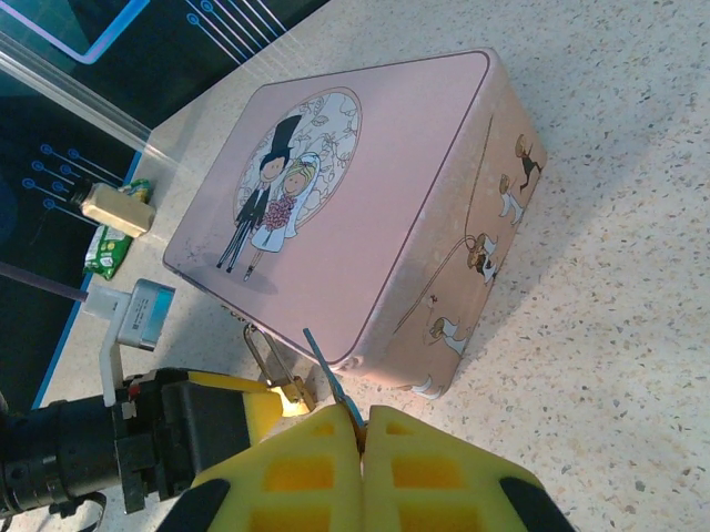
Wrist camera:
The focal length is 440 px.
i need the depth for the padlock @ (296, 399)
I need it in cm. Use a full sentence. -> Looking through the camera, the padlock @ (296, 399) is about 30.0 cm away.
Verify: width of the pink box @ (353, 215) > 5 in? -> yes
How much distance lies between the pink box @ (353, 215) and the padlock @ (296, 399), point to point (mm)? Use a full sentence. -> Taking depth into account, the pink box @ (353, 215) and the padlock @ (296, 399) are 144 mm apart.
